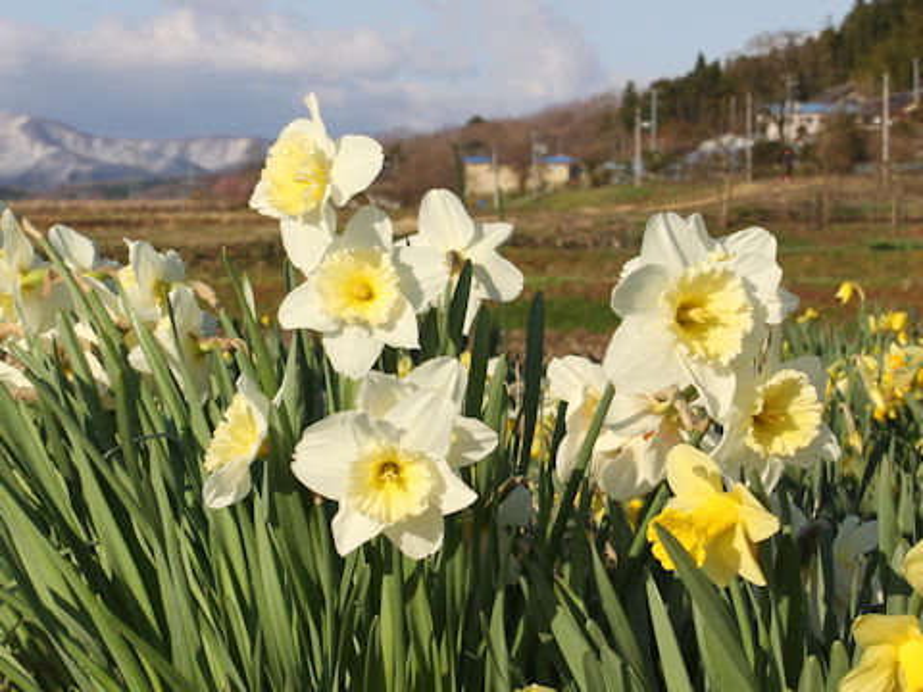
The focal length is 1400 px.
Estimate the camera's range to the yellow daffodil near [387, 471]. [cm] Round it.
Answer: 73cm
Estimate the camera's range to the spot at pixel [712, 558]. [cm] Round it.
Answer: 72cm
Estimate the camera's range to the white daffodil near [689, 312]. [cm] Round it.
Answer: 72cm
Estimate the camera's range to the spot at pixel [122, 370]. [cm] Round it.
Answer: 79cm
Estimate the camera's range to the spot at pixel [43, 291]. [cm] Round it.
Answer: 83cm
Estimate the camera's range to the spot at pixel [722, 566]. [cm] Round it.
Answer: 72cm
